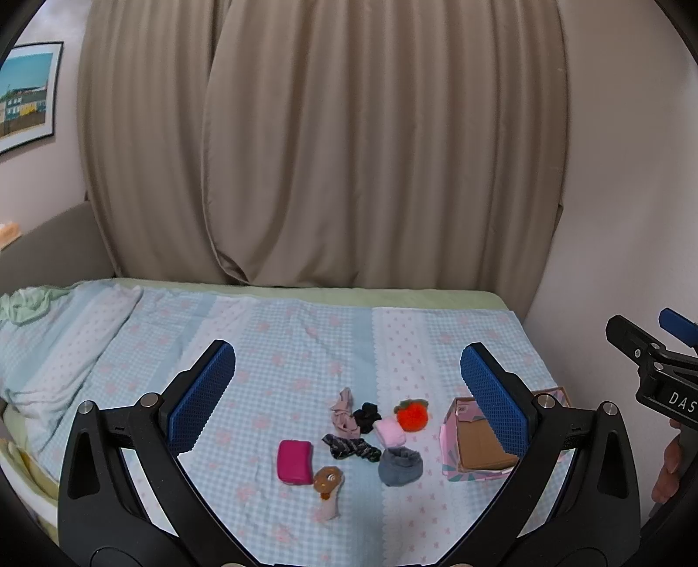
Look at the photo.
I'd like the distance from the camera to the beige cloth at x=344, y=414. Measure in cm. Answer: 54.0 centimeters.
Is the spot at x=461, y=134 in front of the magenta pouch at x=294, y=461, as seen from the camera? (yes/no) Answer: No.
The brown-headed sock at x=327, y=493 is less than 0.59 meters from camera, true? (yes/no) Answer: Yes.
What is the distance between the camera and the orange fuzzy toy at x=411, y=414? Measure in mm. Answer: 523 millimeters.
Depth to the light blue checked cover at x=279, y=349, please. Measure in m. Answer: 0.747 meters.
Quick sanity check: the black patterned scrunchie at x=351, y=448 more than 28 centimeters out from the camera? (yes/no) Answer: Yes.
